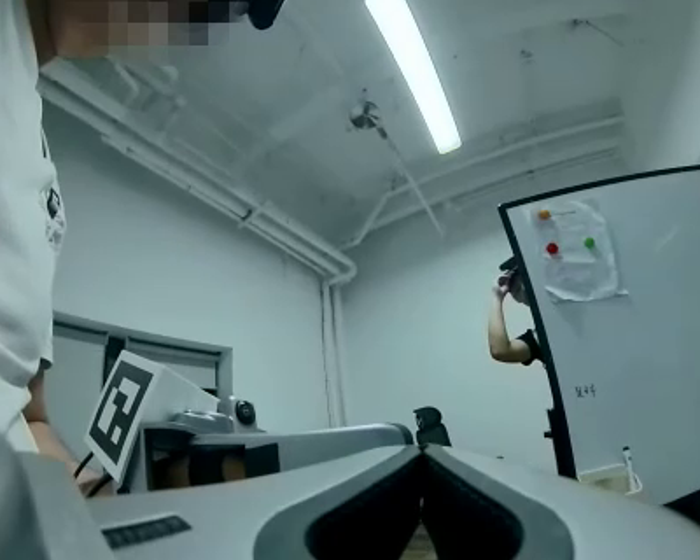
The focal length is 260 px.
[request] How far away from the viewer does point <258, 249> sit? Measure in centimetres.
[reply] 263.9 cm.
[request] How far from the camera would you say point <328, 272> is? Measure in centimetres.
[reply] 317.5 cm.
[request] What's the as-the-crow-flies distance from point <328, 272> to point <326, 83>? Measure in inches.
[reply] 75.0 in.
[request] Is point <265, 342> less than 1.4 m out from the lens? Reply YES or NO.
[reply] NO.
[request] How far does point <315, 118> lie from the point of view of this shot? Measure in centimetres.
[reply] 228.4 cm.
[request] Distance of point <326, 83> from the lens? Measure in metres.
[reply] 2.008 m.
